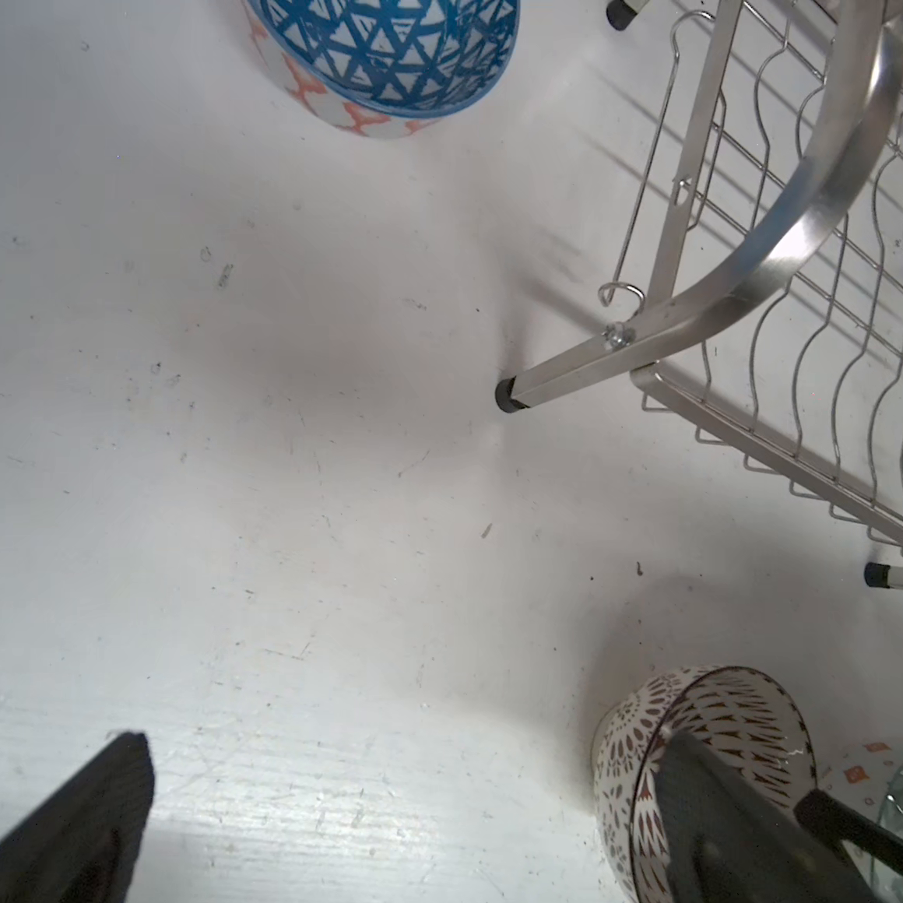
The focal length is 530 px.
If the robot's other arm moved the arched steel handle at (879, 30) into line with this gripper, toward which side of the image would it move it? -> Left.
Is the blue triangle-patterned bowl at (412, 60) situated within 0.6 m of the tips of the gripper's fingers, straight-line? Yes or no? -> Yes.
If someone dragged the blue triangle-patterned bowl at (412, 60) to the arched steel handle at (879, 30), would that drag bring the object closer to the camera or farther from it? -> Closer.
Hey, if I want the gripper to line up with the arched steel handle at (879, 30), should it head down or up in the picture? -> Up.
